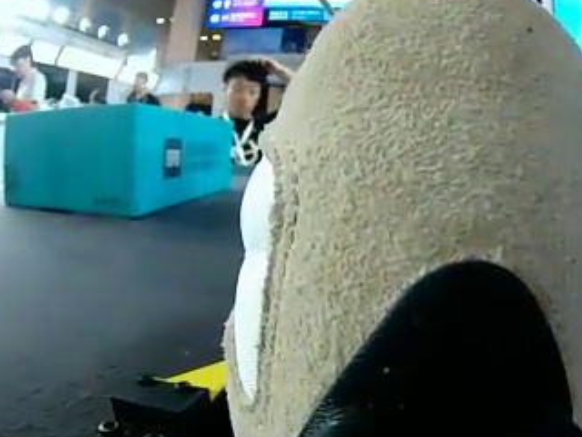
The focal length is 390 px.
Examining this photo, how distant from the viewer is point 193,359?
167 mm

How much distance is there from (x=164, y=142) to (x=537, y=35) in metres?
0.53

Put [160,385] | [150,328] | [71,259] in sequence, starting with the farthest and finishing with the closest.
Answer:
[71,259] → [150,328] → [160,385]

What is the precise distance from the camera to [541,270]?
4.3 cm

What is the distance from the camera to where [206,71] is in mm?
5768

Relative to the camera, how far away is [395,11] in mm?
49

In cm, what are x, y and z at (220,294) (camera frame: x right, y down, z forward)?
(-4.7, 4.8, 24.7)

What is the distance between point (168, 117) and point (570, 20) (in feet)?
5.15

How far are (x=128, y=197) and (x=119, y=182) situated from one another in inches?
0.88

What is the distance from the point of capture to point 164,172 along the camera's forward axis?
0.53 meters

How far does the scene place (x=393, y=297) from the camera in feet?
0.15

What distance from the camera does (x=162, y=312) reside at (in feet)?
0.71

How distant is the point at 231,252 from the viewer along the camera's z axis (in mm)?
346

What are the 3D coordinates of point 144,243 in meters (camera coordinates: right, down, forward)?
(-0.146, 0.023, 0.360)

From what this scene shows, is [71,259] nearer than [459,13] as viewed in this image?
No

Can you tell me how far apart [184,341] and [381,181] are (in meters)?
0.16

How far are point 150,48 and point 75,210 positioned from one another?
7163mm

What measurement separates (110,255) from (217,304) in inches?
5.70

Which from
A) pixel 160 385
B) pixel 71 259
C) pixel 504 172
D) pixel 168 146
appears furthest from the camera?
pixel 168 146

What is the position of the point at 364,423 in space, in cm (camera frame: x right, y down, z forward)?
(0.8, 2.7, 4.4)

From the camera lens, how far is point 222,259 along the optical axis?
0.32 meters

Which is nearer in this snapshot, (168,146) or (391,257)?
(391,257)
